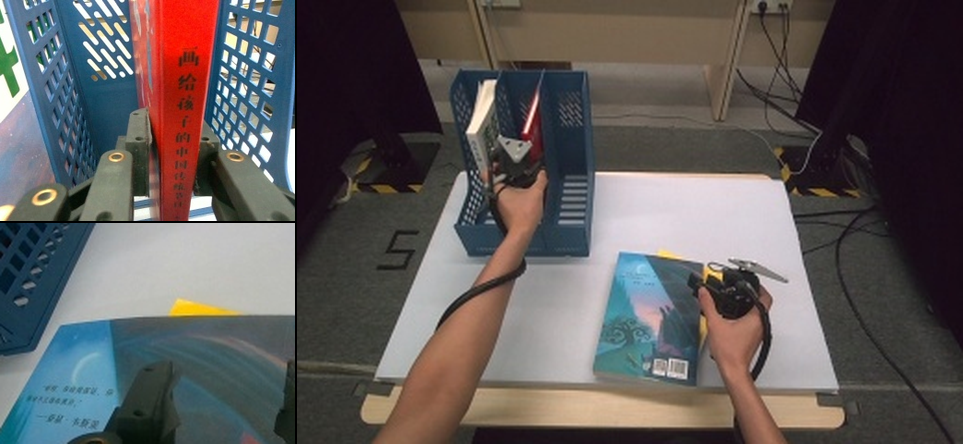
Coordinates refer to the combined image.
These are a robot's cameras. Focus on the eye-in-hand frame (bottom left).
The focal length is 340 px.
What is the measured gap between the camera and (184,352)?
0.166 metres

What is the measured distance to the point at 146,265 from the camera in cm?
29.9

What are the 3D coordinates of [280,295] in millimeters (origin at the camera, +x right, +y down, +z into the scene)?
(82, -23, 204)

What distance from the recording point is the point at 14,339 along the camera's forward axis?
0.988 feet

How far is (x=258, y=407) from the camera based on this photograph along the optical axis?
130mm

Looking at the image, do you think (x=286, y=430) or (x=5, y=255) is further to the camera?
(x=5, y=255)

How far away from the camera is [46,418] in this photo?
190 mm

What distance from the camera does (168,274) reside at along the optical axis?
10.86 inches

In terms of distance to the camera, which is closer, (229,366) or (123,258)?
(229,366)

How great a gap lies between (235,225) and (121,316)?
11.5cm

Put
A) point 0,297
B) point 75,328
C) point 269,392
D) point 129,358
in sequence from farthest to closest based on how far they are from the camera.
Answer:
1. point 0,297
2. point 75,328
3. point 129,358
4. point 269,392

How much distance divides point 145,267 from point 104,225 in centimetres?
11.8

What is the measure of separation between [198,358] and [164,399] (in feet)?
0.264

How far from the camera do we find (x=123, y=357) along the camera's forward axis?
18.7 cm

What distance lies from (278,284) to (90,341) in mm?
122

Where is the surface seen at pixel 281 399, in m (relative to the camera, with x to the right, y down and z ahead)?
(0.053, 0.026, 0.127)

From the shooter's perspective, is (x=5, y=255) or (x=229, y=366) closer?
(x=229, y=366)

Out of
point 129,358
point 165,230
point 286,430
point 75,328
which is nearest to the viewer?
point 286,430

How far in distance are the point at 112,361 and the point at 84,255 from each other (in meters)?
0.209

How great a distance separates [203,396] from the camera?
5.73 inches

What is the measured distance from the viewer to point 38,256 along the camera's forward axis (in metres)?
0.336

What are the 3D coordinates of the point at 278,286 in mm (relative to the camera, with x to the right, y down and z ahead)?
(83, -30, 209)

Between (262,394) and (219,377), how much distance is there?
0.072 feet
